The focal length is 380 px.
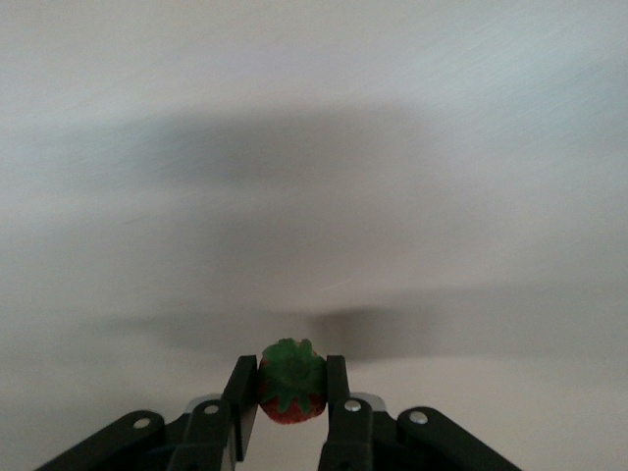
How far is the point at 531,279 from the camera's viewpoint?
175 millimetres

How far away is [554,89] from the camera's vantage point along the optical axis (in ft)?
0.495

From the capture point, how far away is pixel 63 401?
0.234 metres

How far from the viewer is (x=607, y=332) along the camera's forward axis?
7.01 inches

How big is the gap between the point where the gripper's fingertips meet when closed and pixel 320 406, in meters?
0.023

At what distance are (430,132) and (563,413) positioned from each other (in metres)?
0.160

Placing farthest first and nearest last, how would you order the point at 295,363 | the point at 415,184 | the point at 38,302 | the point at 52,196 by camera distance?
the point at 38,302, the point at 52,196, the point at 415,184, the point at 295,363

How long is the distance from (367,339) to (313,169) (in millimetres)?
90

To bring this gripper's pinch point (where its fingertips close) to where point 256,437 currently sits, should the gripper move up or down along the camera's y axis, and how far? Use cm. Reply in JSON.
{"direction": "down", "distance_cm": 5.8}

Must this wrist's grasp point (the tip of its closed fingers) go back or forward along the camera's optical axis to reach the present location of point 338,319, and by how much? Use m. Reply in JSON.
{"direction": "forward", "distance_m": 0.030}

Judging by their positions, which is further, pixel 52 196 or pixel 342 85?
pixel 52 196

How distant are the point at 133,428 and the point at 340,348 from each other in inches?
4.45

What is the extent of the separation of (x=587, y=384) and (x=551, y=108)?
0.446 ft

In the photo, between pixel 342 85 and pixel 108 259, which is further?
pixel 108 259

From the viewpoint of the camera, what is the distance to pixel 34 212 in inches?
7.80

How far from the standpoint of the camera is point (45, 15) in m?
0.168

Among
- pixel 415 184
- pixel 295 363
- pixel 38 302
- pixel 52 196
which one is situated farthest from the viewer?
pixel 38 302

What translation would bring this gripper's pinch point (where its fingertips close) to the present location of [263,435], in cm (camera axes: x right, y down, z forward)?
(-2.0, 5.7, 5.9)

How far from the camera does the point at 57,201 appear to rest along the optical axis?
0.195m

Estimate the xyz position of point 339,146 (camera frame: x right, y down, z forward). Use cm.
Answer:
(1.0, -4.0, 16.9)

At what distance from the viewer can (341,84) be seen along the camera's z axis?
0.161 m

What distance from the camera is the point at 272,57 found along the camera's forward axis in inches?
6.34

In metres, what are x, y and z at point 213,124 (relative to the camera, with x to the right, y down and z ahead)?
(-0.047, -0.052, 0.173)

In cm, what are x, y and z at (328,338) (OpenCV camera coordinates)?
(0.6, 5.2, 19.7)

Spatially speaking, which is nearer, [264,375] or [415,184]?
[264,375]

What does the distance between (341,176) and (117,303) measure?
14.2 centimetres

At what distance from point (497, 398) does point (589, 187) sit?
113mm
